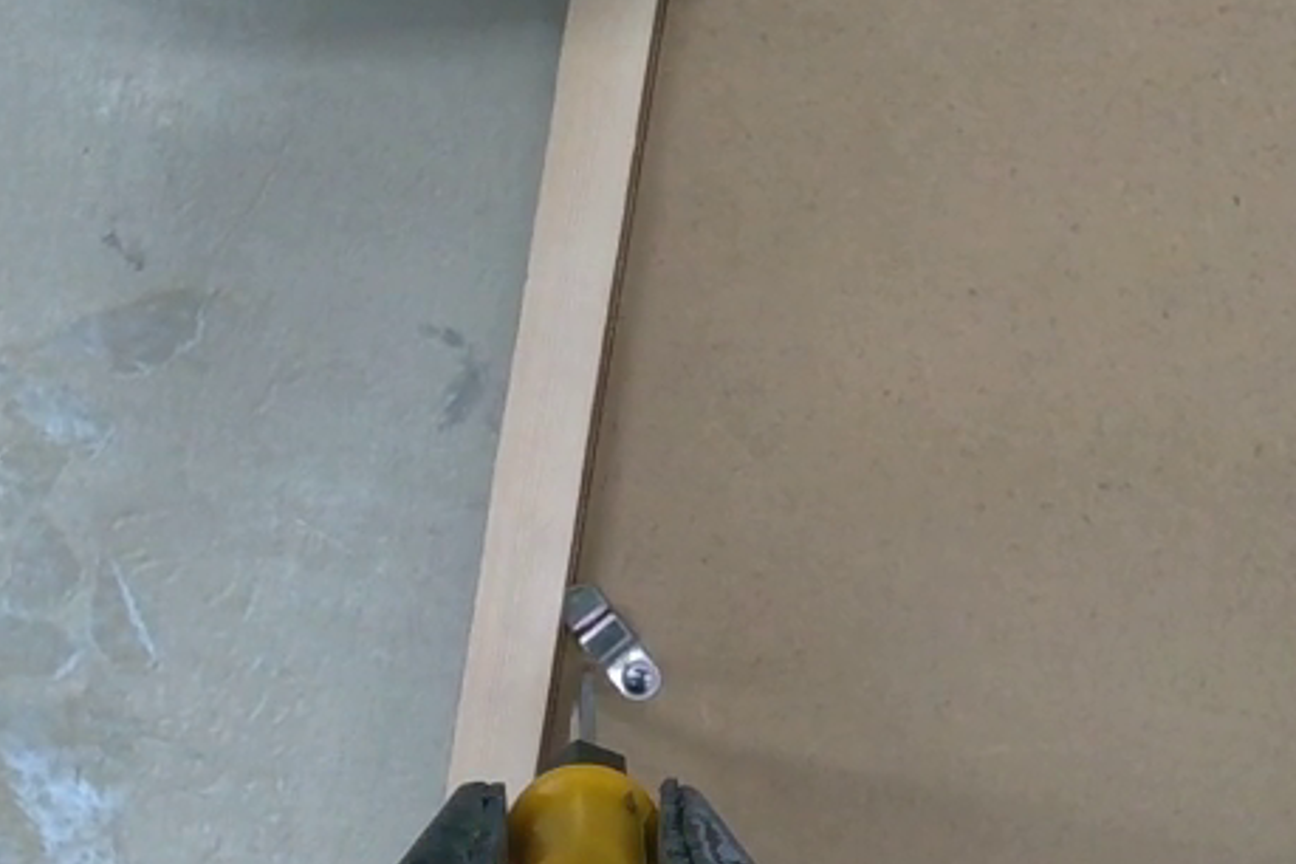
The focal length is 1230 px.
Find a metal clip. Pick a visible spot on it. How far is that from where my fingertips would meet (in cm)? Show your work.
Where the fingertips would meet: at (589, 821), depth ≈ 14.8 cm
Metal clip: at (602, 631), depth ≈ 20.9 cm
Ahead = object depth − fingertip depth = 20.9 − 14.8 = 6.1 cm
Right of the fingertips ≈ 0.2 cm
Down from the fingertips ≈ -2.2 cm
Total distance = √(ahead² + right² + down²) = √(6.1² + 0.2² + (-2.2)²) = 6.5 cm
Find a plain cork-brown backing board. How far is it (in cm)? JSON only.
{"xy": [1184, 529], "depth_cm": 20.1}
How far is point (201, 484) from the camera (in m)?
0.228
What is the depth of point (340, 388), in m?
0.226
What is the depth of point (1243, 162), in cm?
20.1
